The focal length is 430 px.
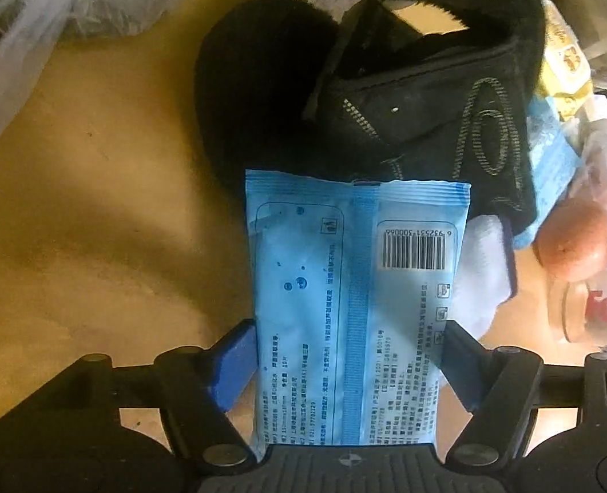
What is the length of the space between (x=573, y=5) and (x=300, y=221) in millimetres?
405

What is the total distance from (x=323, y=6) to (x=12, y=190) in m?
0.170

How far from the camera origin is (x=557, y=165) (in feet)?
1.036

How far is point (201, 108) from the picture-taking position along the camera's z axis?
0.543 ft

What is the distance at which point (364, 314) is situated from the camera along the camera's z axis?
0.463 ft

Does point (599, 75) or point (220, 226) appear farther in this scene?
point (599, 75)

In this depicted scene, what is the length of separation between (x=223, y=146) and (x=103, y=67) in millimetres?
66

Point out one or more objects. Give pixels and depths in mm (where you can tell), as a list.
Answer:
- blue wet-wipe pack (353,297): 142 mm
- clear plastic bag (10,39)

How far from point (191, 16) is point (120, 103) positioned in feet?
0.185

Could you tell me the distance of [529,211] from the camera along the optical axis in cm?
21.0

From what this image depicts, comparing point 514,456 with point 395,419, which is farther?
point 395,419

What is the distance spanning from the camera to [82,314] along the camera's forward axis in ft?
0.498

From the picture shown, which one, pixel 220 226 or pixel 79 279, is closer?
pixel 79 279

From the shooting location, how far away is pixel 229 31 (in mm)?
165

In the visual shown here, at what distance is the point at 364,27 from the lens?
0.155 metres

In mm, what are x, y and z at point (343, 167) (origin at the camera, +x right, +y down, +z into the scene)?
(16, -32, 168)

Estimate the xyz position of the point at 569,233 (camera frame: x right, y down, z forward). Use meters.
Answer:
(0.222, -0.009, 0.307)

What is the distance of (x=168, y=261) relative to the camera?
173 mm
